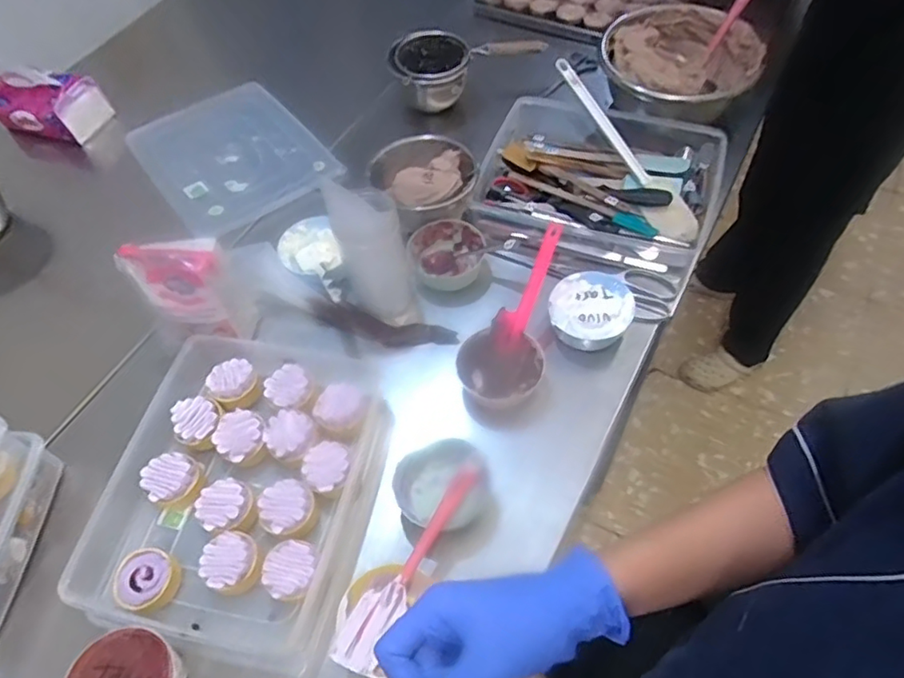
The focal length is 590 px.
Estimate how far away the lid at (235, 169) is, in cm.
107.9
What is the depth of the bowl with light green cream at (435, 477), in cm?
74.7
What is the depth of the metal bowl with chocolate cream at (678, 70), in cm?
102.6
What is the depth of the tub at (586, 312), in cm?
83.4
